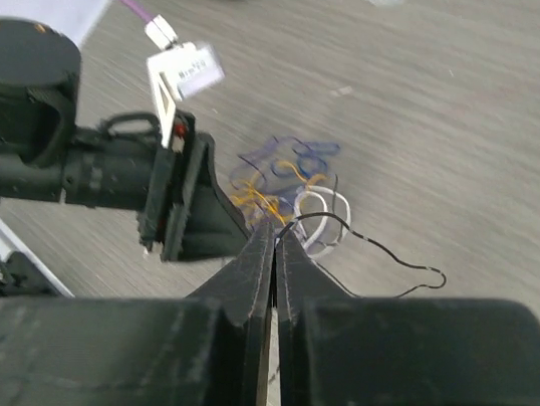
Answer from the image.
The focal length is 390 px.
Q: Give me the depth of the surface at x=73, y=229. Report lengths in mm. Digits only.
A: 518
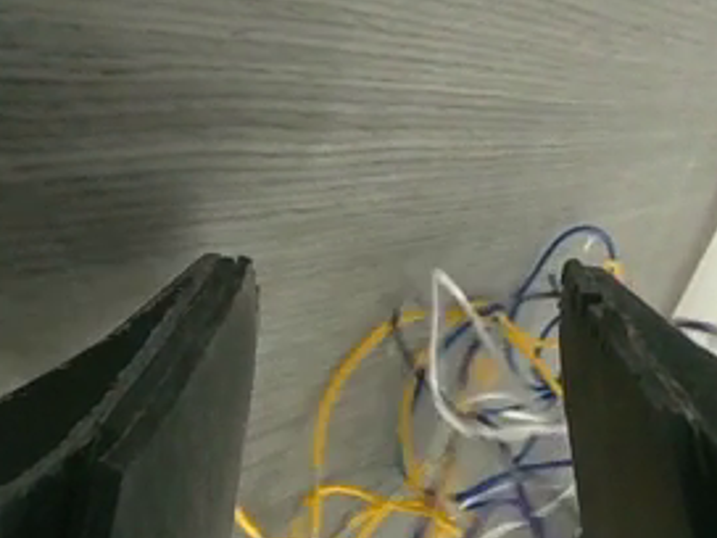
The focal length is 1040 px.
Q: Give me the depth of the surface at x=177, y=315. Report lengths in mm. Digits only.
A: 118
